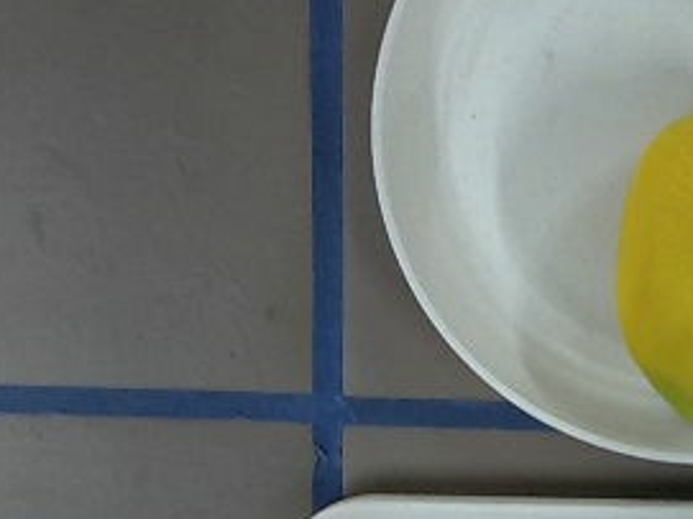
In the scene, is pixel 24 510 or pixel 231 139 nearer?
pixel 231 139

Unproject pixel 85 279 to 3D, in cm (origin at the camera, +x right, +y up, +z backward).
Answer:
(-8.3, -0.7, -38.8)

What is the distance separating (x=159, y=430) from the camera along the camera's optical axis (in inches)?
15.52

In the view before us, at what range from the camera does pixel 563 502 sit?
1.237 feet

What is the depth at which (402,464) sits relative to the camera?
1.267ft

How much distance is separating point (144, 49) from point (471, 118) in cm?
10.2

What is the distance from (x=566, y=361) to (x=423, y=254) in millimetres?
57

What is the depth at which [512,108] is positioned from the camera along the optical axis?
356 millimetres

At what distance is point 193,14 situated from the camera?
0.368 m

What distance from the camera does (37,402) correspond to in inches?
15.65

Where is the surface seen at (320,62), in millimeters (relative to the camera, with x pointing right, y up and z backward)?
(-7, 60, -366)

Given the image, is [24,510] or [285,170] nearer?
[285,170]

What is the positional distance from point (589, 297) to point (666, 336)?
51mm

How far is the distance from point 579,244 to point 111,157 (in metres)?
0.148

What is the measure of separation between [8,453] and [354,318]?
0.124 m

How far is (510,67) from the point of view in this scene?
0.354 m

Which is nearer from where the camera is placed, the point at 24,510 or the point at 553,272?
the point at 553,272

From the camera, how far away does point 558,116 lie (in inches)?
13.97

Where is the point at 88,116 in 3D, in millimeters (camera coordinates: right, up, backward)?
(-79, 44, -378)

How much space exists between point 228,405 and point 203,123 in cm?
9.1

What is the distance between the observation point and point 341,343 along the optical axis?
381 millimetres
